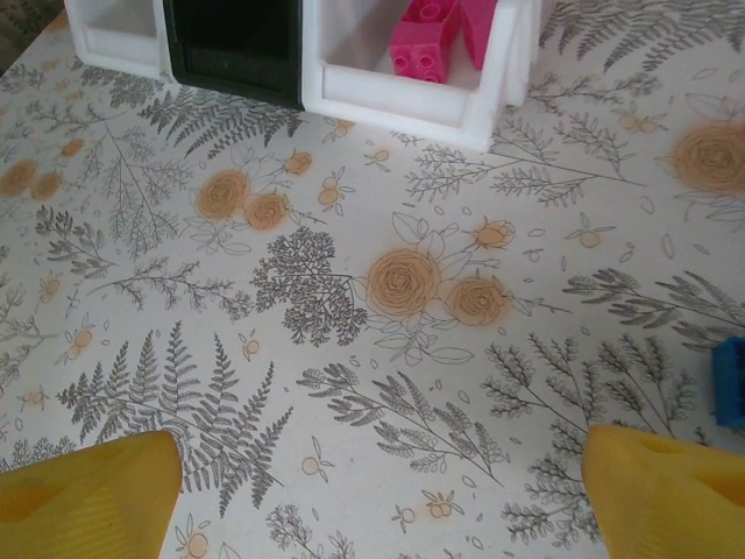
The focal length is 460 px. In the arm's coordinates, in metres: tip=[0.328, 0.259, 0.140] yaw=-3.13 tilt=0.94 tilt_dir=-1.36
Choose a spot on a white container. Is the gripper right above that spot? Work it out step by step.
White container: pixel (350, 82)
Spot straight below the gripper: (455, 484)
Offset right in the image ≈ -0.034 m
Offset up in the image ≈ 0.209 m
Image right, in the arm's axes = (cos(yaw), sin(yaw)) = (cos(-3.13), sin(-3.13)) = (-1.000, -0.012)
Image up, in the arm's axes = (-sin(yaw), cos(yaw)) = (0.012, -1.000)
Move = offset right * image right + offset up * image up = -0.034 * (-1.000, -0.012) + 0.209 * (0.012, -1.000) = (0.037, -0.209) m
Goal = tip + move = (0.328, 0.259) + (0.037, -0.209) = (0.365, 0.050) m
Length of the move = sqrt(0.037^2 + (-0.209)^2) = 0.212 m
Lined up (within 0.02 m)? 0.212 >= 0.02, so no
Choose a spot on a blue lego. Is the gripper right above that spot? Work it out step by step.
Blue lego: pixel (728, 358)
Spot straight below the gripper: (455, 484)
Offset right in the image ≈ 0.112 m
Offset up in the image ≈ 0.040 m
Image right, in the arm's axes = (cos(yaw), sin(yaw)) = (cos(-3.13), sin(-3.13)) = (-1.000, -0.012)
Image up, in the arm's axes = (-sin(yaw), cos(yaw)) = (0.012, -1.000)
Move = offset right * image right + offset up * image up = 0.112 * (-1.000, -0.012) + 0.040 * (0.012, -1.000) = (-0.112, -0.041) m
Goal = tip + move = (0.328, 0.259) + (-0.112, -0.041) = (0.216, 0.218) m
Length of the move = sqrt((-0.112)^2 + (-0.041)^2) = 0.119 m
Lined up (within 0.02 m)? 0.119 >= 0.02, so no
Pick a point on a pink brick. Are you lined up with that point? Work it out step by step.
Pink brick: pixel (425, 32)
Spot straight below the gripper: (455, 484)
Offset right in the image ≈ 0.011 m (as if seen from straight overhead; perspective puts the point's pixel left of the landing spot)
Offset up in the image ≈ 0.246 m
Image right, in the arm's axes = (cos(yaw), sin(yaw)) = (cos(-3.13), sin(-3.13)) = (-1.000, -0.012)
Image up, in the arm's axes = (-sin(yaw), cos(yaw)) = (0.012, -1.000)
Move = offset right * image right + offset up * image up = 0.011 * (-1.000, -0.012) + 0.246 * (0.012, -1.000) = (-0.008, -0.246) m
Goal = tip + move = (0.328, 0.259) + (-0.008, -0.246) = (0.320, 0.013) m
Length of the move = sqrt((-0.008)^2 + (-0.246)^2) = 0.246 m
Lined up (within 0.02 m)? 0.246 >= 0.02, so no
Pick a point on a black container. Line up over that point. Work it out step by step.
Black container: pixel (260, 37)
Spot straight below the gripper: (455, 484)
Offset right in the image ≈ -0.123 m
Offset up in the image ≈ 0.331 m
Image right, in the arm's axes = (cos(yaw), sin(yaw)) = (cos(-3.13), sin(-3.13)) = (-1.000, -0.012)
Image up, in the arm's axes = (-sin(yaw), cos(yaw)) = (0.012, -1.000)
Move = offset right * image right + offset up * image up = -0.123 * (-1.000, -0.012) + 0.331 * (0.012, -1.000) = (0.127, -0.330) m
Goal = tip + move = (0.328, 0.259) + (0.127, -0.330) = (0.455, -0.071) m
Length of the move = sqrt(0.127^2 + (-0.330)^2) = 0.354 m
Lined up already (within 0.02 m)? 0.354 >= 0.02, so no
